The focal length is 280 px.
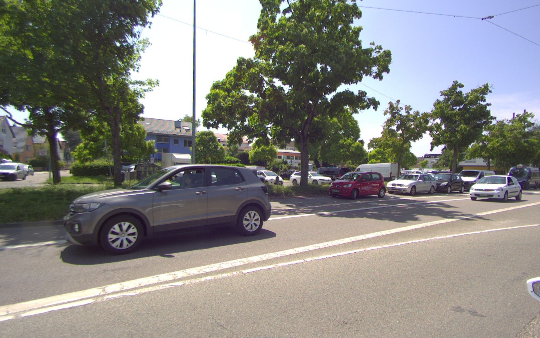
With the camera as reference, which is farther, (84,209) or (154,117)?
(154,117)

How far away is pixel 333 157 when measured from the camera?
149ft

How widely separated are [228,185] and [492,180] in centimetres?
1685

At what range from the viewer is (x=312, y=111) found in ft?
54.4

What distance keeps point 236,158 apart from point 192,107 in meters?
35.0

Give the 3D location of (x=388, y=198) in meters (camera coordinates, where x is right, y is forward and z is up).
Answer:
(6.26, 14.88, -1.40)

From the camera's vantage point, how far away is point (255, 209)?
6.28 metres

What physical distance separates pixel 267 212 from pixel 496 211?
9156 mm

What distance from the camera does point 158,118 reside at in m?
52.6

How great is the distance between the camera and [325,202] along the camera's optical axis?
42.8ft

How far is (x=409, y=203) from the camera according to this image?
1232 centimetres

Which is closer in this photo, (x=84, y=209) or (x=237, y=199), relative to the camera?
(x=237, y=199)

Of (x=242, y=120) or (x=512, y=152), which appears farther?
(x=512, y=152)

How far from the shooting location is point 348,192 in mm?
14963

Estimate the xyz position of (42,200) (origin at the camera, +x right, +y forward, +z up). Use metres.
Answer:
(-7.01, 8.46, -0.87)

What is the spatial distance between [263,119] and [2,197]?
13.1m

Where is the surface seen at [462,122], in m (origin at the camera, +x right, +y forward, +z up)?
(18.59, 27.08, 4.57)

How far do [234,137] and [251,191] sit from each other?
14.8 meters

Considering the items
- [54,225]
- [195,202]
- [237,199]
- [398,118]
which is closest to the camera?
[195,202]

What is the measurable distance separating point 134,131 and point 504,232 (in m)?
32.4

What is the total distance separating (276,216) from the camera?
6693 millimetres

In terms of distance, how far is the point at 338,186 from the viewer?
1518 cm

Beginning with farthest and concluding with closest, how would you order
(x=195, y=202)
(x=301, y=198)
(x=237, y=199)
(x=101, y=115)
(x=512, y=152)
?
(x=512, y=152) → (x=301, y=198) → (x=101, y=115) → (x=237, y=199) → (x=195, y=202)
